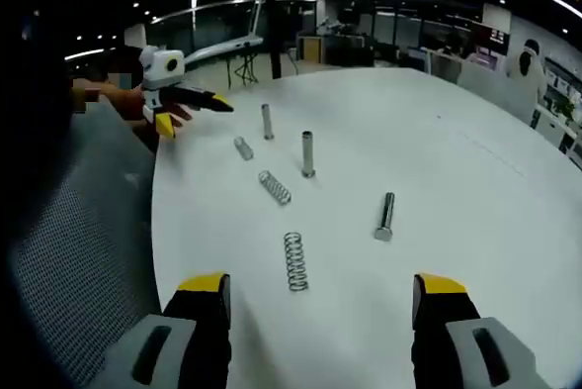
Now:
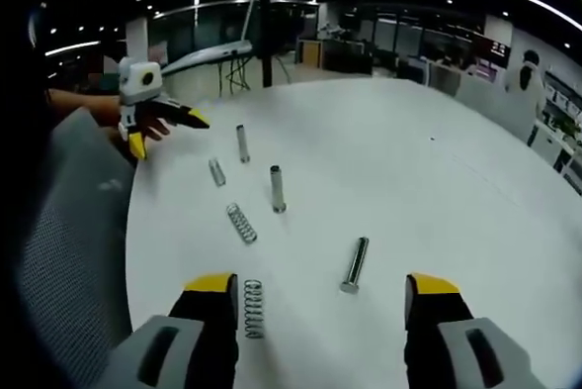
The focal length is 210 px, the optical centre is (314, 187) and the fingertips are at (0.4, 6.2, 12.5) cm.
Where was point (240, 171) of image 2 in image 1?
[265, 147]
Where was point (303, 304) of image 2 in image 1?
[342, 252]
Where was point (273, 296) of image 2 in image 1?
[312, 247]
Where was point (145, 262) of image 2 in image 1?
[175, 234]
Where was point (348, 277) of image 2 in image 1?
[381, 225]
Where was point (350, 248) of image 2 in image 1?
[379, 204]
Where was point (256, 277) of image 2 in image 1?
[295, 230]
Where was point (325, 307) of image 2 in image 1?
[360, 255]
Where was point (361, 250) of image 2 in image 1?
[388, 204]
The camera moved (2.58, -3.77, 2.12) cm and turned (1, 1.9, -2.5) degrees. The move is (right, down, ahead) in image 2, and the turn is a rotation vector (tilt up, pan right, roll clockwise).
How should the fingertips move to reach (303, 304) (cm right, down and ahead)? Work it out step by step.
Match in image 1: (342, 252)
Lens distortion: too large to triangulate
Depth by eye ≈ 16.1 cm
Right of the camera ≈ -0.9 cm
Down from the camera ≈ 10.1 cm
From the fingertips = (right, down, depth) − fingertips = (-0.9, 10.1, 16.1) − (0.4, 6.2, 12.5) = (-1.3, 3.9, 3.6) cm
If I closed now, would that point be between the fingertips? no
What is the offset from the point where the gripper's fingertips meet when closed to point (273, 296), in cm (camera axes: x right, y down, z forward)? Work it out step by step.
Match in image 1: (312, 247)
Lens distortion: too large to triangulate
Depth by eye ≈ 16.5 cm
Right of the camera ≈ -3.6 cm
Down from the camera ≈ 9.6 cm
From the fingertips = (right, down, depth) − fingertips = (-3.6, 9.6, 16.5) − (0.4, 6.2, 12.5) = (-4.0, 3.4, 4.0) cm
If I closed now, would that point be between the fingertips? no
